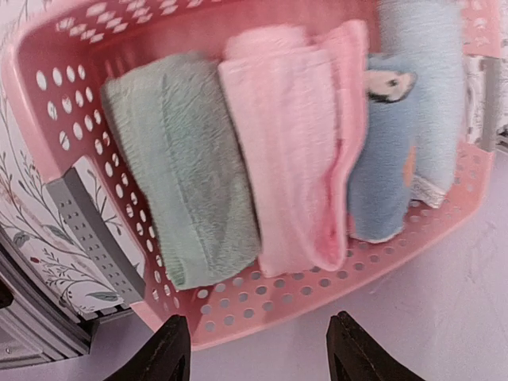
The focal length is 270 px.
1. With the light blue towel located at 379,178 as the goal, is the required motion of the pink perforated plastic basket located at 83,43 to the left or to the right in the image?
Right.
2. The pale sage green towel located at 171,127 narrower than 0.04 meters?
No.
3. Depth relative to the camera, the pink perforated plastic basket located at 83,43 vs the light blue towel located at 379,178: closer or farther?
Closer.
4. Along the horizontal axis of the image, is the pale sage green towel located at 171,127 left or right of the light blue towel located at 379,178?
Left.
